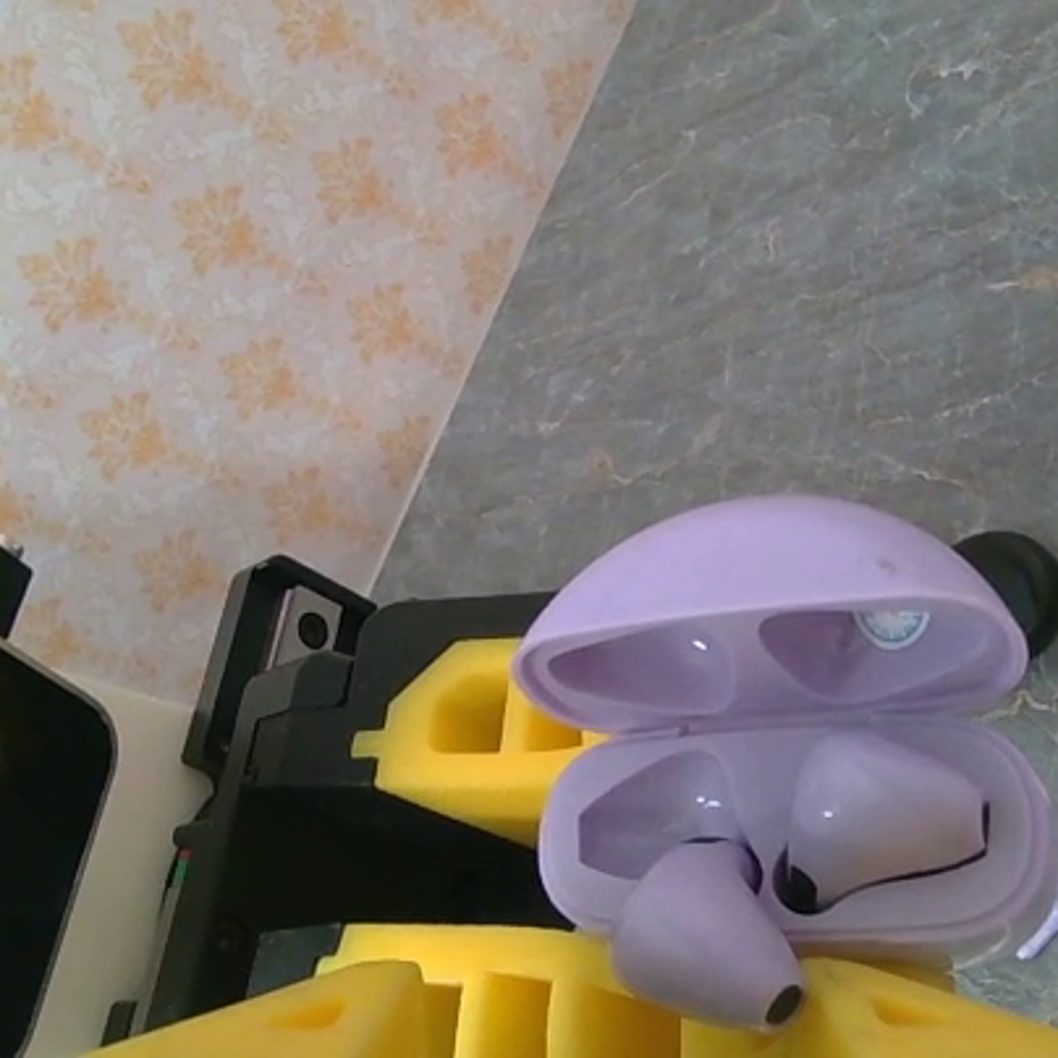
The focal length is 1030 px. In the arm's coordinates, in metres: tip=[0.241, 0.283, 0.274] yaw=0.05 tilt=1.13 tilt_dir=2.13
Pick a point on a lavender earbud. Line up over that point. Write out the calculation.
Lavender earbud: at (700, 949)
Where the gripper would land: (685, 1013)
Offset right in the picture ≈ 0.015 m
Offset up in the picture ≈ 0.003 m
Picture right, in the arm's axes = (cos(yaw), sin(yaw)) = (cos(0.05), sin(0.05)) = (0.999, 0.050)
Picture up, in the arm's axes = (-sin(yaw), cos(yaw)) = (-0.050, 0.999)
Move = offset right × picture right + offset up × picture up = 0.015 × (0.999, 0.050) + 0.003 × (-0.050, 0.999) = (0.015, 0.004) m
Goal = tip + move = (0.241, 0.283) + (0.015, 0.004) = (0.256, 0.287) m
Length of the move = √(0.015² + 0.004²) = 0.016 m
Lined up before the move (within 0.02 m)? 0.016 < 0.02, so yes
